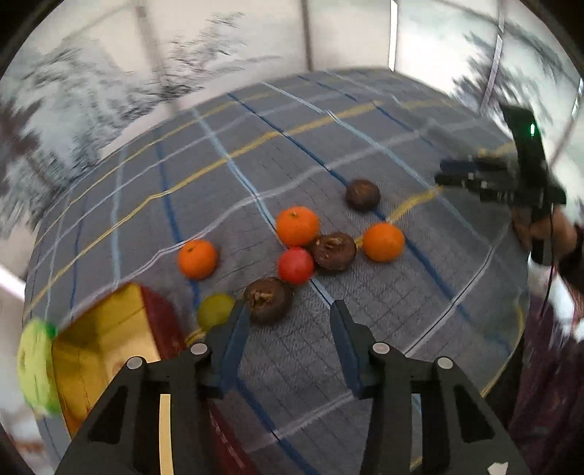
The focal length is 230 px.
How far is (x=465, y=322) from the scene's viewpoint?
153 mm

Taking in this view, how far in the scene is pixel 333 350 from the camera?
0.164 m

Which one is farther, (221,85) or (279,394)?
(221,85)

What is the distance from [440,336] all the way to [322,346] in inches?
4.13

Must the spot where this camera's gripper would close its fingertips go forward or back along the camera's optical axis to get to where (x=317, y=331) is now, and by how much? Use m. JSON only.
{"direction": "forward", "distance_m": 0.044}

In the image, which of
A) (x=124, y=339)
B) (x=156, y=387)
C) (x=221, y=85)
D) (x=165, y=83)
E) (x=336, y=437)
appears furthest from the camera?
(x=221, y=85)

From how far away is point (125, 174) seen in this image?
343mm

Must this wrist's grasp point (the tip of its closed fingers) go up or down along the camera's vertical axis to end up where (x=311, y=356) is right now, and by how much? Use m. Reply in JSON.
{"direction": "down", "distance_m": 0.051}

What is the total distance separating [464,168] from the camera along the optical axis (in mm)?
220

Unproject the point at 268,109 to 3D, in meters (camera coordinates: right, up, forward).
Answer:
(-0.046, 0.282, 0.393)

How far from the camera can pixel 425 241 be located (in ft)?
0.677

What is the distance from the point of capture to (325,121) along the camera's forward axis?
345 mm

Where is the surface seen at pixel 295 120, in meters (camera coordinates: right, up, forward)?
(0.009, 0.226, 0.354)

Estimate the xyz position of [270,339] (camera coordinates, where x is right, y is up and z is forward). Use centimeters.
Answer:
(-1.7, -7.5, 17.4)

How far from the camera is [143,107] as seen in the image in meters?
0.470

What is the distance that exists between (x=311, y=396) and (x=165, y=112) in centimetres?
77.5

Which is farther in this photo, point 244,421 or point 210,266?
point 210,266

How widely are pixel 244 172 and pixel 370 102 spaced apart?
33.0 centimetres

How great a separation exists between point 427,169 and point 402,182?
0.062 metres

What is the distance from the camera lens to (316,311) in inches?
7.23

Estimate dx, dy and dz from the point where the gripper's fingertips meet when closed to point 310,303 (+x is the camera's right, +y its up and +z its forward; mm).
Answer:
(17, -13, 57)

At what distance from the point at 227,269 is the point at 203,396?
6.22 inches

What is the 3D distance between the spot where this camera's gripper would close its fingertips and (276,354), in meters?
0.064

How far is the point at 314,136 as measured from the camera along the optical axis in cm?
31.9

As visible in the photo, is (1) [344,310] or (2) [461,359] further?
(2) [461,359]

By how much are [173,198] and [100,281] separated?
156 millimetres

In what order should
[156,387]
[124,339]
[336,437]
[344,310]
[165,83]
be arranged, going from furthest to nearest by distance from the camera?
[165,83] → [124,339] → [336,437] → [344,310] → [156,387]
